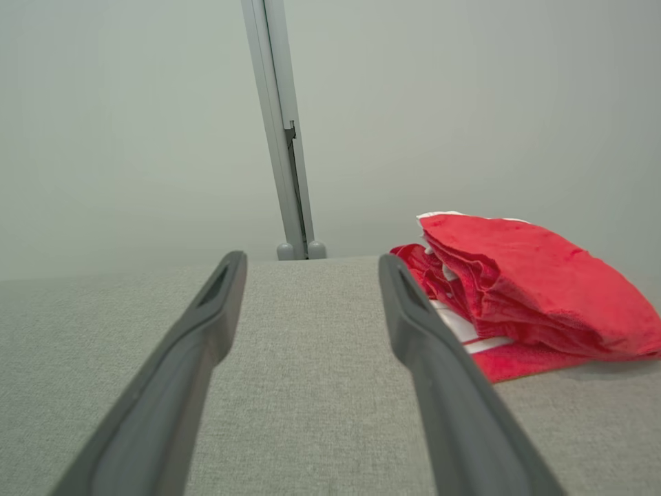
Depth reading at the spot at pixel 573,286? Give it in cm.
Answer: 27.0 cm
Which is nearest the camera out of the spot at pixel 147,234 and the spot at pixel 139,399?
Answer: the spot at pixel 139,399
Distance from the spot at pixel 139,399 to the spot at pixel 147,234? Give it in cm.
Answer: 81.0 cm
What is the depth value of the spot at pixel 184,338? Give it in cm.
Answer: 7.4 cm
